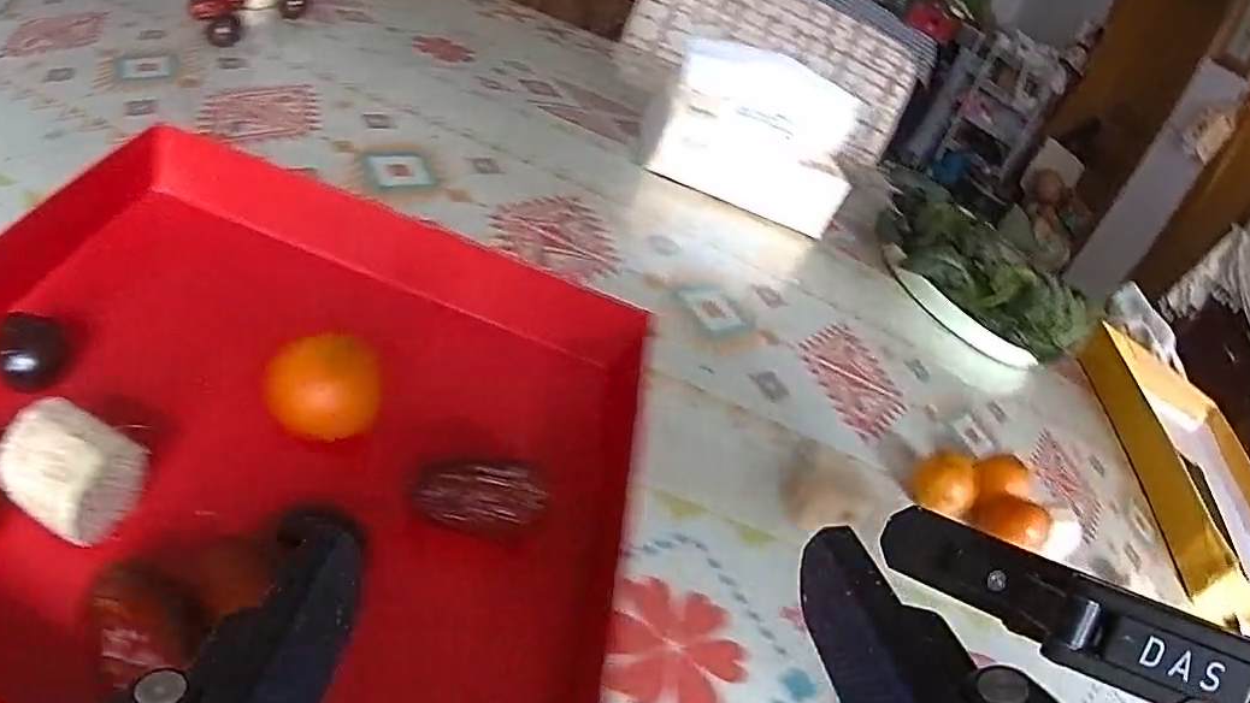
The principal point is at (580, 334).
**Question:** In the camera's frame, with x right, y down, z forward, what is the (x, y, z) position of the date in centimeters?
**Answer:** (-3.1, 4.6, 21.8)

